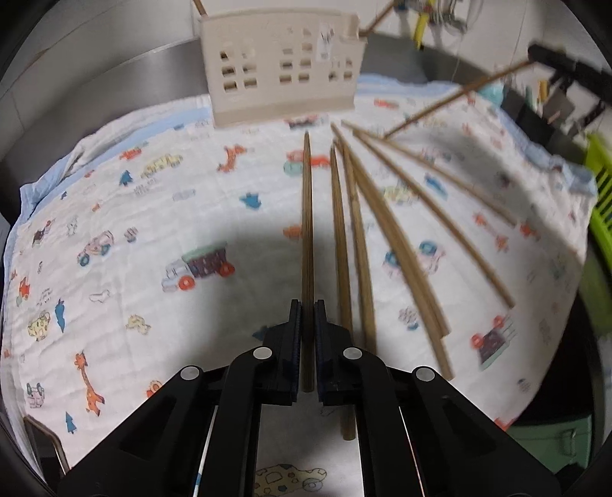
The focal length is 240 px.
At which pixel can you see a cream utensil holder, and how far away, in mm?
(283, 65), 198 mm

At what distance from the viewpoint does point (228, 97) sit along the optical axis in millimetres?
212

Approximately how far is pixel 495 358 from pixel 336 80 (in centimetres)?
32.9

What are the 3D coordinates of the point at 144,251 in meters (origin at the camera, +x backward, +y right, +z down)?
(-0.150, -0.126, 0.004)

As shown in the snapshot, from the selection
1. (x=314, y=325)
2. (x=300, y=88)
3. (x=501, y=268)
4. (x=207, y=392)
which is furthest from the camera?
(x=300, y=88)

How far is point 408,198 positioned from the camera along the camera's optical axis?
19.5 cm

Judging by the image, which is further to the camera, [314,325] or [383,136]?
[383,136]

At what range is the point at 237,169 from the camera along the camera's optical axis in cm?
20.1

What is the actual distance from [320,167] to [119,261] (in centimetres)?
19.4

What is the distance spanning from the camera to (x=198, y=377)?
0.063 m

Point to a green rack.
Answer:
(603,191)

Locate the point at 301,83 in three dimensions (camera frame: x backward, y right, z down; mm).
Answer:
(-224, -8, -189)

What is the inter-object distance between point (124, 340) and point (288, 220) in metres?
0.150

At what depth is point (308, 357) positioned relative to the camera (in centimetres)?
11.1

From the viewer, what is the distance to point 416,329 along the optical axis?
13.5 centimetres

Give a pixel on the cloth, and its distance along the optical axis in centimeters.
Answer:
(153, 214), 16.8 centimeters

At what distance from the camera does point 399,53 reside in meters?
0.343

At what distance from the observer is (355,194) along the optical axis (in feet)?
0.608

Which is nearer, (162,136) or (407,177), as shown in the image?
(407,177)

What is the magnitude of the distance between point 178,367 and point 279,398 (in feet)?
0.278
